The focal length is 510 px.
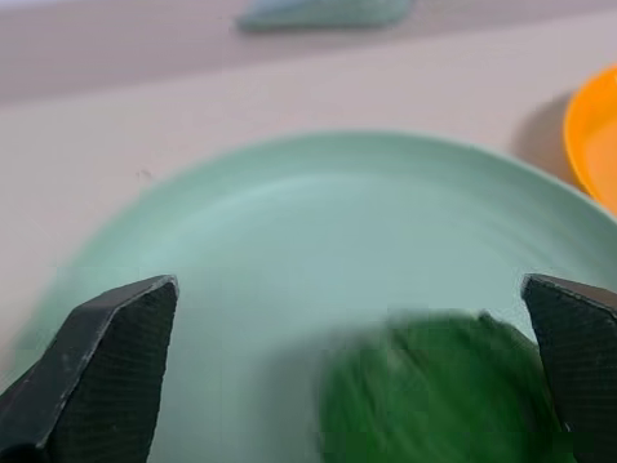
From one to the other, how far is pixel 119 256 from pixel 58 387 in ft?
0.414

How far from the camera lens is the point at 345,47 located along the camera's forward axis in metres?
0.330

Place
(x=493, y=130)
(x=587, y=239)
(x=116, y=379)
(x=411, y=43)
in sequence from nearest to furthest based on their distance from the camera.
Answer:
(x=116, y=379) < (x=587, y=239) < (x=493, y=130) < (x=411, y=43)

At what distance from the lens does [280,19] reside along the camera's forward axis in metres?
0.352

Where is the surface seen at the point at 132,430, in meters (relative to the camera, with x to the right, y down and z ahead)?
(-0.027, 0.031, 0.076)

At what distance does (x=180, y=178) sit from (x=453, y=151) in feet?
0.367

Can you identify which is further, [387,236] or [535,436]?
[387,236]

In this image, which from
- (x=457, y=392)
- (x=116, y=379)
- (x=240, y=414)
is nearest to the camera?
(x=116, y=379)

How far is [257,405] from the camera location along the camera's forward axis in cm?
13.8

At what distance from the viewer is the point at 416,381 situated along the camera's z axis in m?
0.096

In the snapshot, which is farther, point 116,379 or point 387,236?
point 387,236

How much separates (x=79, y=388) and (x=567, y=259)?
0.166 meters

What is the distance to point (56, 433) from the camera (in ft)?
0.189

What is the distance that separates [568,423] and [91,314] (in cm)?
7.8

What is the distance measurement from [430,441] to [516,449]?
15mm

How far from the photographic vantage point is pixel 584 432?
0.079 meters

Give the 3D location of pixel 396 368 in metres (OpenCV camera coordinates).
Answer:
(0.017, 0.027, 0.099)

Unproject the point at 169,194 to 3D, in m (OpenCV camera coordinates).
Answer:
(-0.055, -0.015, 0.202)

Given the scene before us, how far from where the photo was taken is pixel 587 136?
23.1 cm

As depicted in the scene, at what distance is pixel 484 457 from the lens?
87mm

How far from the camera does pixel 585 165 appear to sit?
0.704 ft

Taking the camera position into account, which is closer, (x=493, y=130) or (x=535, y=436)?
(x=535, y=436)

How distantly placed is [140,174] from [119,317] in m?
0.176
